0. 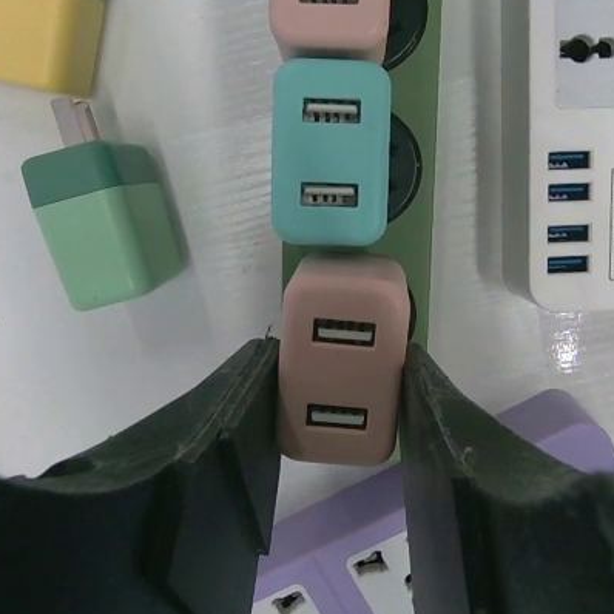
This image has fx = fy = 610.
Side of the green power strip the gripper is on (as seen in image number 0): left
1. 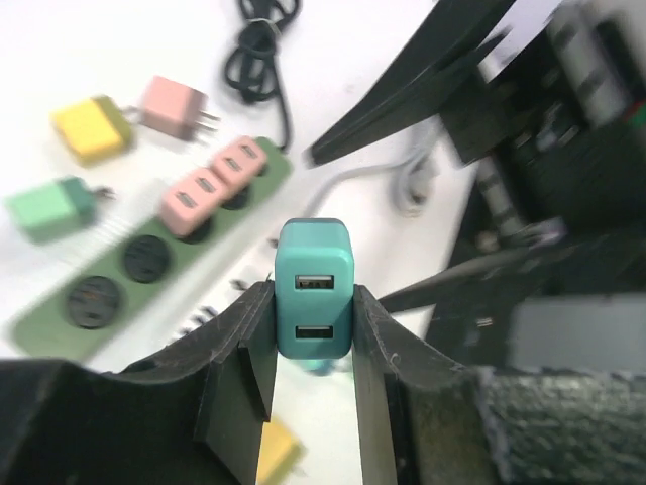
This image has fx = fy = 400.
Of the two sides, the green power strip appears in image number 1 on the left.
